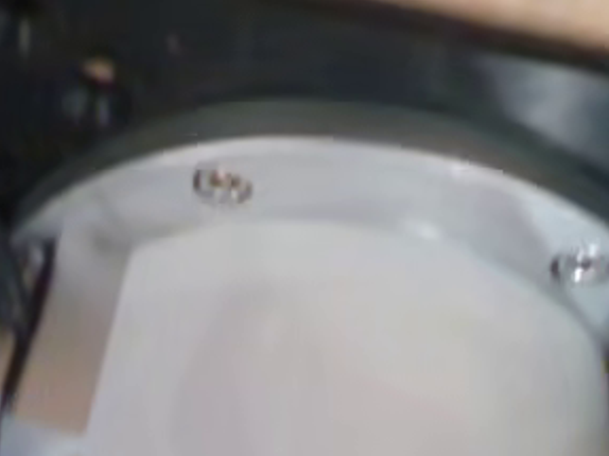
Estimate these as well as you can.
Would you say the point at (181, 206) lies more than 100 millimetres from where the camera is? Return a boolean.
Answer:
True
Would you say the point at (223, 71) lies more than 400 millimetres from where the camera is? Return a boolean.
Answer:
False
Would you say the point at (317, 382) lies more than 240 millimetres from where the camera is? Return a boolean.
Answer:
False
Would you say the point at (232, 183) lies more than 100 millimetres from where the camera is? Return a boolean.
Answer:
True
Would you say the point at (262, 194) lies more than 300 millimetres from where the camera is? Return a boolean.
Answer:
False
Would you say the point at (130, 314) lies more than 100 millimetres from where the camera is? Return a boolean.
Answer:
True
